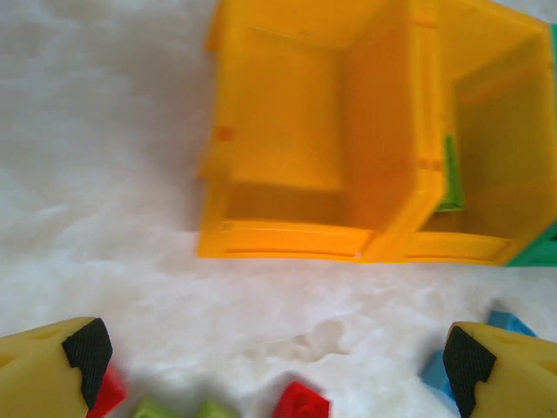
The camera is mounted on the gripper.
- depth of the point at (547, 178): 23.7 centimeters.
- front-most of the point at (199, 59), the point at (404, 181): The point at (404, 181).
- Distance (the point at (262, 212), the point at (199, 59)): 11.5 centimeters.
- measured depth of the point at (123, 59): 21.9 centimeters.
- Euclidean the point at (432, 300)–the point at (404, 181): 13.2 centimeters.
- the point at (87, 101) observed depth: 20.8 centimeters.
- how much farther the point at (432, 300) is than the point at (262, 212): 4.5 centimeters.
